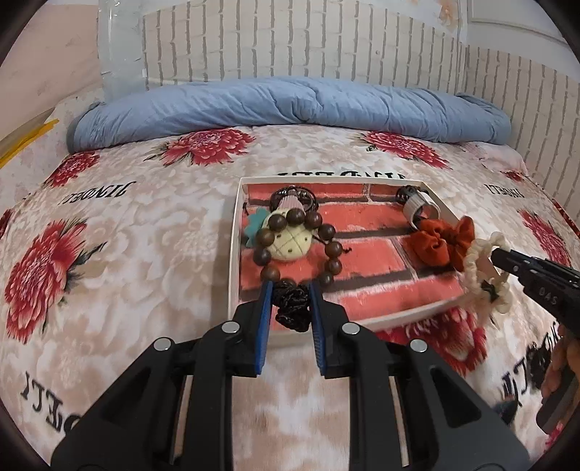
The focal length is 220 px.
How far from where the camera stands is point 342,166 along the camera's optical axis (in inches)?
17.25

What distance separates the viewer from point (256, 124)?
2.124 ft

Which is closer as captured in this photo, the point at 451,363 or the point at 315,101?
the point at 451,363

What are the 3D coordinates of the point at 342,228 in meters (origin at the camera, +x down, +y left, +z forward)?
(-0.003, -0.070, 0.297)

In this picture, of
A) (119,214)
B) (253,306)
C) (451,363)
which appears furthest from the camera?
(119,214)

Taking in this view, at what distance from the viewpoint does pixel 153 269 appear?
0.751ft

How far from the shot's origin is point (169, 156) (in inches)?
19.04

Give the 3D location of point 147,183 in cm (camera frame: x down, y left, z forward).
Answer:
(-9.7, 29.0, 38.3)

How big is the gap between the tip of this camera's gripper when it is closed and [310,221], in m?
0.112

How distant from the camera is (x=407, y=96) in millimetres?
682

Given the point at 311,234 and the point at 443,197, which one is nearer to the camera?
the point at 311,234

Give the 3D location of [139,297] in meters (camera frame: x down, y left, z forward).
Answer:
(0.074, 0.166, 0.198)

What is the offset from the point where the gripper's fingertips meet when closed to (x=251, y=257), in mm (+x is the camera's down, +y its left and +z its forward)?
(-4, 43, 120)

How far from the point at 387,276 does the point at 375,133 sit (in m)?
0.607

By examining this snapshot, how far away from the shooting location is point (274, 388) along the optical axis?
15.0 cm

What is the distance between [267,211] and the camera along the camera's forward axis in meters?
0.258

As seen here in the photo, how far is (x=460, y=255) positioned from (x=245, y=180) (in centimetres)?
31.8

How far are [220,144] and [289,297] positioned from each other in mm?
519

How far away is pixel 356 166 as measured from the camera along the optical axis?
443 millimetres

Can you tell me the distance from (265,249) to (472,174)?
26.92 inches

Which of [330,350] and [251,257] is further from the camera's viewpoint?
[251,257]

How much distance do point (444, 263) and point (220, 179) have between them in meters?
0.378

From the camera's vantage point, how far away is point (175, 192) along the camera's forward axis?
353 mm

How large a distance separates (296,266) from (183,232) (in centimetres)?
15.7

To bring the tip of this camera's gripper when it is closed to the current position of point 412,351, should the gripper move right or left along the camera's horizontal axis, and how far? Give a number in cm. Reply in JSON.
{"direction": "right", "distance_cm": 4.0}

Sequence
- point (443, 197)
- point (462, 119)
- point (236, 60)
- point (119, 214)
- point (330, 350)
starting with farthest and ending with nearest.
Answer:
point (236, 60)
point (462, 119)
point (443, 197)
point (119, 214)
point (330, 350)

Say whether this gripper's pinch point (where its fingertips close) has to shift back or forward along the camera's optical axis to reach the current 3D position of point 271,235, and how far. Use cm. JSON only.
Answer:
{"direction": "forward", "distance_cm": 9.0}
